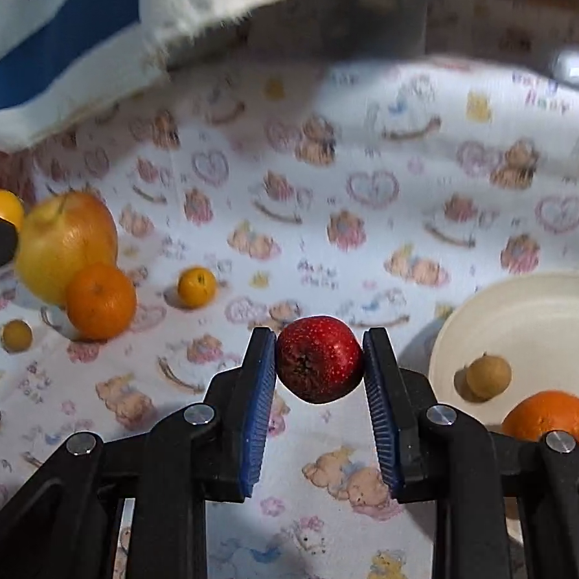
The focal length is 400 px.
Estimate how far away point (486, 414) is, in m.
0.17
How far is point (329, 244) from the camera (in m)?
0.31
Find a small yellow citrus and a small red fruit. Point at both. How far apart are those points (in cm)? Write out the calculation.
Small yellow citrus: at (0, 204), depth ≈ 12.2 cm
Small red fruit: at (317, 350), depth ≈ 11.2 cm
Gap across the image ≈ 13.6 cm
Depth gap = 12.2 - 11.2 = 1.0 cm
Total distance = sqrt(gap across the image^2 + depth gap^2) = sqrt(13.6^2 + 1.0^2) = 13.6 cm
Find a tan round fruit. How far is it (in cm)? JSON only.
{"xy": [489, 373], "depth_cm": 17.3}
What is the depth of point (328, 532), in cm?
13.2
